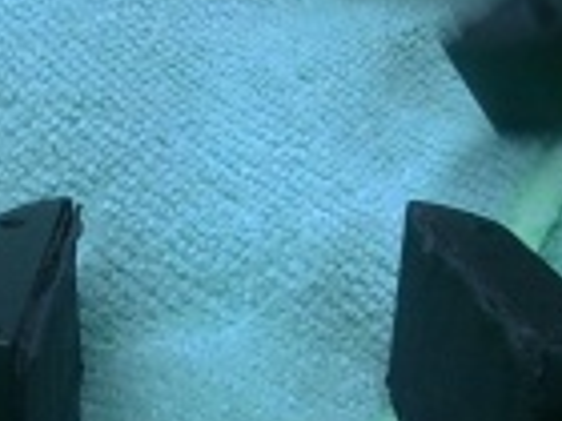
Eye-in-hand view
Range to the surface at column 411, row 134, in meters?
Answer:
0.123 m
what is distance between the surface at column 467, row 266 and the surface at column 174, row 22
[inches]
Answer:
2.3 in
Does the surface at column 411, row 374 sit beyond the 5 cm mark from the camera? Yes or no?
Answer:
Yes
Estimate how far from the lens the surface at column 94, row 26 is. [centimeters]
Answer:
11.4 cm
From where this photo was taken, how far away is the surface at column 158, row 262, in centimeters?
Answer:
10.2 cm
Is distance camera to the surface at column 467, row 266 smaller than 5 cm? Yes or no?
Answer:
No
